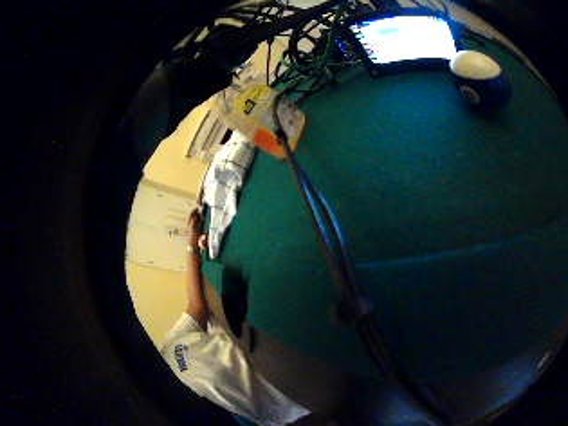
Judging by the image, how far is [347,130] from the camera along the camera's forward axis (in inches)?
4.66

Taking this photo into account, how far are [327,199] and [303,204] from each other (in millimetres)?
30

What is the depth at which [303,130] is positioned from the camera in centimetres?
18.6

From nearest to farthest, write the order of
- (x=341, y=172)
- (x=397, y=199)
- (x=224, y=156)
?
(x=397, y=199), (x=341, y=172), (x=224, y=156)

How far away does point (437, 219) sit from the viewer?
0.04m

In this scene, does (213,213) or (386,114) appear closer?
(386,114)

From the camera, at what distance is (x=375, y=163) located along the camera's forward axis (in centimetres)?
8.5

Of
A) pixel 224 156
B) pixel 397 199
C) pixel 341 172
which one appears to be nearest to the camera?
pixel 397 199

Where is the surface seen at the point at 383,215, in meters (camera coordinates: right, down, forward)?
(0.063, 0.001, 0.072)

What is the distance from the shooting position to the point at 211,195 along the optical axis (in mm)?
328

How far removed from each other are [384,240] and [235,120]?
192mm

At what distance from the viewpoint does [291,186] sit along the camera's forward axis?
0.546 feet

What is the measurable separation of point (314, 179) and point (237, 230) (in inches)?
7.94

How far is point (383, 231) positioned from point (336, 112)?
0.16m

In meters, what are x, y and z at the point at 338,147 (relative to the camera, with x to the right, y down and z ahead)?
(0.052, -0.068, 0.122)

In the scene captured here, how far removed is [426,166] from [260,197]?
216 mm

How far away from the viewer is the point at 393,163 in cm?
7.3

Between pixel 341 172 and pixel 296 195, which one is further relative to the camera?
pixel 296 195

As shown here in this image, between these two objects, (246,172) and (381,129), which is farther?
(246,172)

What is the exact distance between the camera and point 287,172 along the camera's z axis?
0.601 feet

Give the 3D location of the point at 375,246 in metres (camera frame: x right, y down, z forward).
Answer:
(0.057, 0.021, 0.072)

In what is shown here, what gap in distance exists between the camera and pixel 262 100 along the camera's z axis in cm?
13.6
